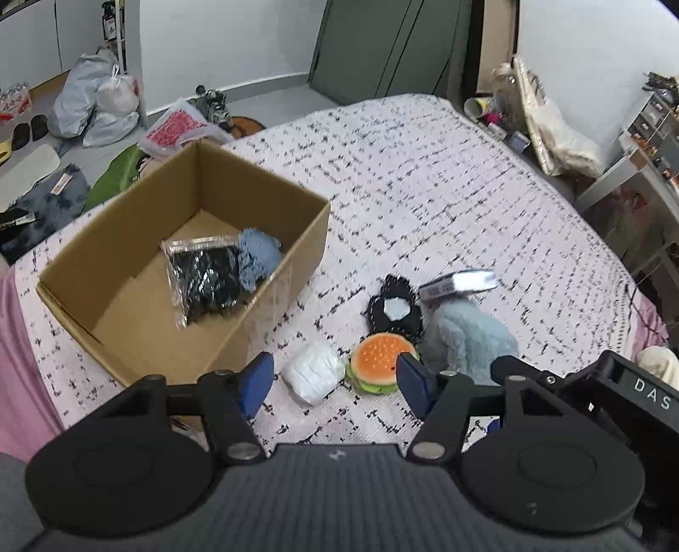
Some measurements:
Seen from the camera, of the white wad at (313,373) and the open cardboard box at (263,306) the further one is the white wad.
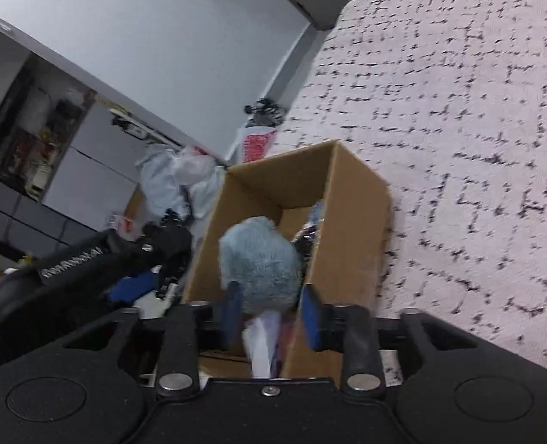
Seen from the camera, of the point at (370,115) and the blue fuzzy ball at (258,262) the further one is the point at (370,115).
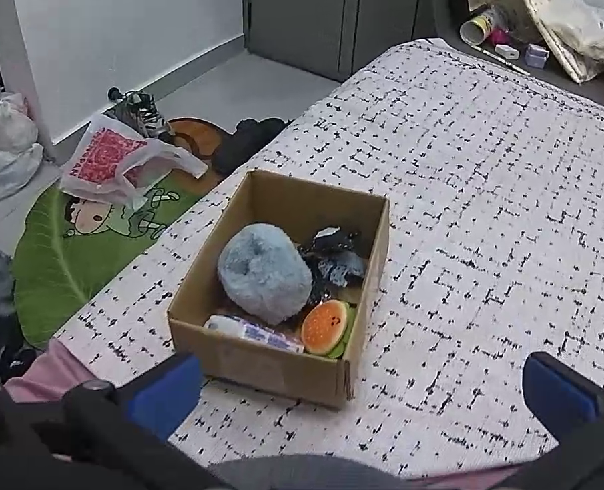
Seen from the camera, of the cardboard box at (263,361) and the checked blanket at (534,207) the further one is the checked blanket.
